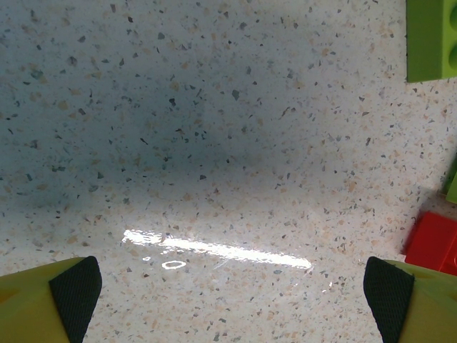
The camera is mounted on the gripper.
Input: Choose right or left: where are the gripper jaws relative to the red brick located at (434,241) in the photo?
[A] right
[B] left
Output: [B]
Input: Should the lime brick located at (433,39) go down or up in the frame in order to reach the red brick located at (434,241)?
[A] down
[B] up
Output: [A]
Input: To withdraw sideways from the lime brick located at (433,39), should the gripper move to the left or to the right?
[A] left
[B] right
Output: [A]
